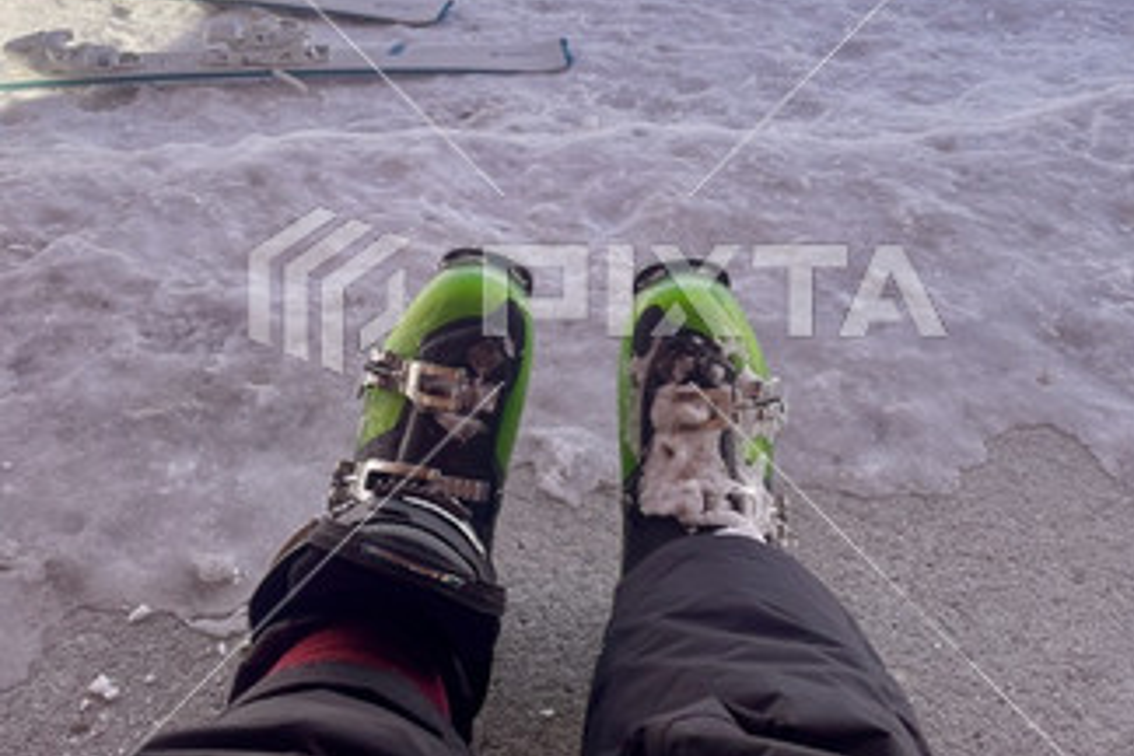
Input: Edge to edge, how wide is the green ski boot near column 418, row 488?
Output: 10.1 cm
Input: Let me know the length of the green ski boot near column 418, row 488.
Output: 31.7 cm
Input: How far away from the viewer does the red sock near column 362, row 656 sit?
Output: 98.9 cm
